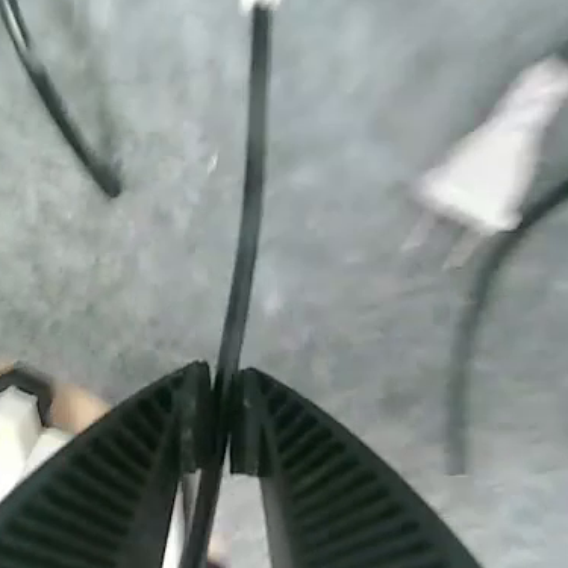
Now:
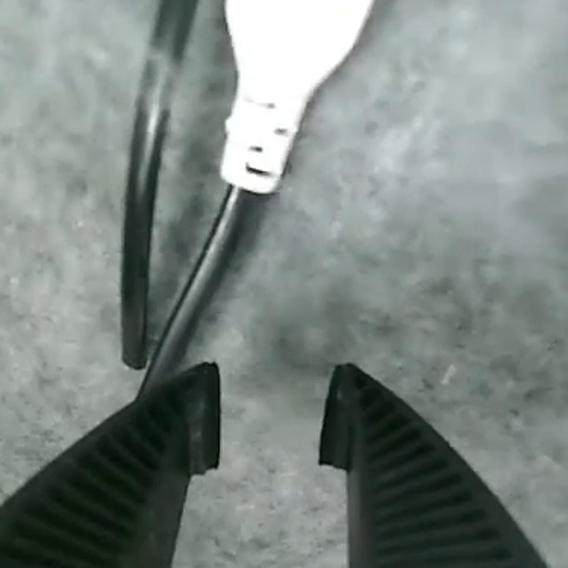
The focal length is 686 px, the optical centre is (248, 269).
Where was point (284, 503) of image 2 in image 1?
[169, 294]
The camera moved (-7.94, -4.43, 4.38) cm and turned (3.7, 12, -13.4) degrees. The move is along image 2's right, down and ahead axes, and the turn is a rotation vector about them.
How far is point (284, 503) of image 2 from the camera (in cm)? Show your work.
Same point in image 1: (169, 294)
Lens distortion: small
With the camera's turn undone = (169, 294) rotated by (-3.7, -12, 13.4) degrees = (9, 303)
Parallax in x = 9 - 284 = -275 px
Pixels from centre = 9 - 248 = -239 px
Depth = (focal length × move right - pixels from centre × move ahead) / parallax = (686 × (-7.94) - (-239) × 4.38) / (-275) = (-5446.84 - (-1046.82)) / (-275) = -4400.02 / (-275) = 16.0 cm
